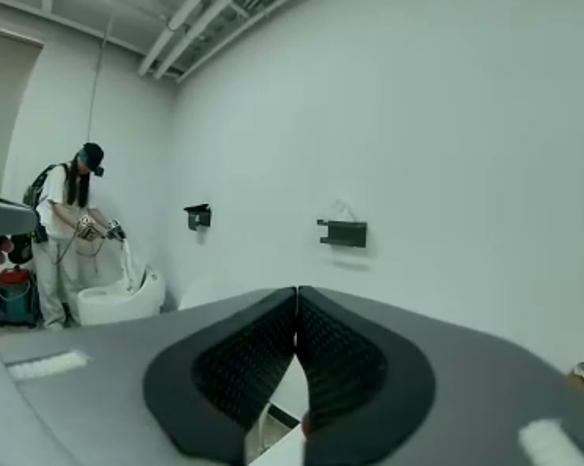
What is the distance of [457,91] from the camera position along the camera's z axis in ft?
2.271

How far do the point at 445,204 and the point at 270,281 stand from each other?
101.5cm

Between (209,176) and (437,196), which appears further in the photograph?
(209,176)

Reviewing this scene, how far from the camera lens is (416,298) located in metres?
0.894

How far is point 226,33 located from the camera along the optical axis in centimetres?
180.1

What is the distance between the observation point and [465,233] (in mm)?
752

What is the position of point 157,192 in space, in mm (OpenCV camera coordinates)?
(-1607, -430, 2612)

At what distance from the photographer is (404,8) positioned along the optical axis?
0.758 metres

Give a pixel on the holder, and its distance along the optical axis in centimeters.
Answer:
(341, 233), 106.4 centimeters

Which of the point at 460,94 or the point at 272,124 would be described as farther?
the point at 272,124

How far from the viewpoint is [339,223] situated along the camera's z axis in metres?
1.000

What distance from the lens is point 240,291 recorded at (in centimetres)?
162.0

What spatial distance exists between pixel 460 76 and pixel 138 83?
127.27 inches

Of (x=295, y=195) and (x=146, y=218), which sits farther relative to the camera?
(x=146, y=218)

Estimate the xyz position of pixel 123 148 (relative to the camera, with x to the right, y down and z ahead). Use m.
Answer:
(-1.927, -0.864, 2.251)

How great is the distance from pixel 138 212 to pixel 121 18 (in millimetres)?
2234

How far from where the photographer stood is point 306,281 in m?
1.252

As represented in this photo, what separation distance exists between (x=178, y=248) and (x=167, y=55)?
2.071 meters
